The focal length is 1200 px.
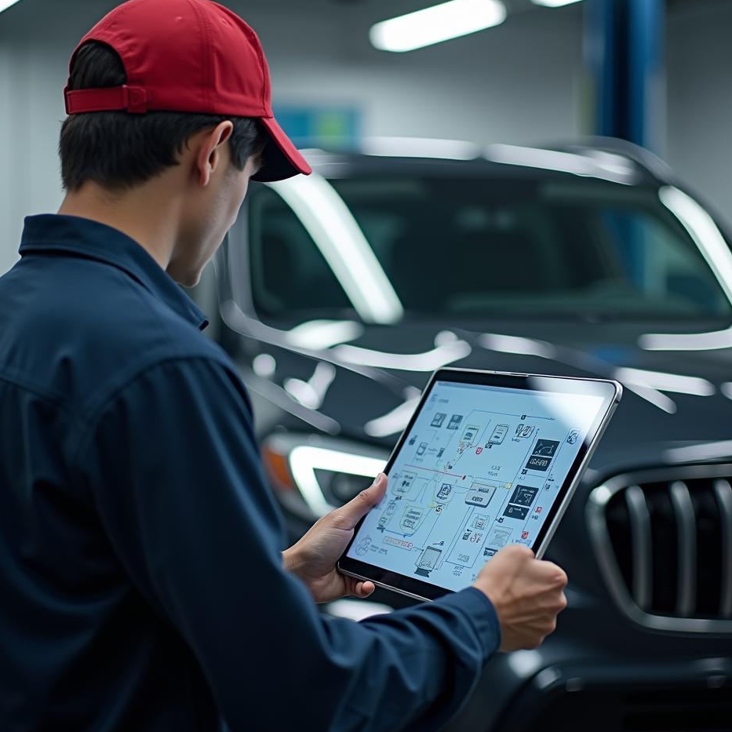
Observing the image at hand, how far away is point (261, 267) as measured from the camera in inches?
139

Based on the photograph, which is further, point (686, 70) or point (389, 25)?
point (686, 70)

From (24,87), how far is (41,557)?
11.1 metres

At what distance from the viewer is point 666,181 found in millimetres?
3950

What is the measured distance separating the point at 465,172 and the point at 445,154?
0.37ft

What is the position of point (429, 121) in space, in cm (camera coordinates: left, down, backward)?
(-68, -264, -1297)

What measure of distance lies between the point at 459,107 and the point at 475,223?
374 inches

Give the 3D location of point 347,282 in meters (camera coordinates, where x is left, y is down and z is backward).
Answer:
(0.05, -0.24, -3.48)

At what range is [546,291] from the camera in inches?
150

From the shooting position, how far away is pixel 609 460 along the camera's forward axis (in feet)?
7.67

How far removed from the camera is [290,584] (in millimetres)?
1052

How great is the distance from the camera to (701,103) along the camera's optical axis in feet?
43.1

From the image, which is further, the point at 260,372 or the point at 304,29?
the point at 304,29

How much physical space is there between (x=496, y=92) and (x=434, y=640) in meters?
12.6

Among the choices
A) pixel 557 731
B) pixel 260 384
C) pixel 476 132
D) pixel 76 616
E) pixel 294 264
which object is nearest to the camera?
pixel 76 616

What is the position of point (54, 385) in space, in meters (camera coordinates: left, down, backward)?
(0.27, 0.02, -1.05)

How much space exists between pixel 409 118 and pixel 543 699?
11112mm

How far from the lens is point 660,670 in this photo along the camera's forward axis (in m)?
2.32

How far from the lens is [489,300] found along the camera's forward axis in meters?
3.60

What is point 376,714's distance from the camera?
3.61 feet

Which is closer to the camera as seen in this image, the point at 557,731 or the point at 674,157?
the point at 557,731

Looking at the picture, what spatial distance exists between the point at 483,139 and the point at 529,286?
383 inches

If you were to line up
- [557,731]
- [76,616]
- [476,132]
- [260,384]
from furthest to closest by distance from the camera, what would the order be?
[476,132], [260,384], [557,731], [76,616]
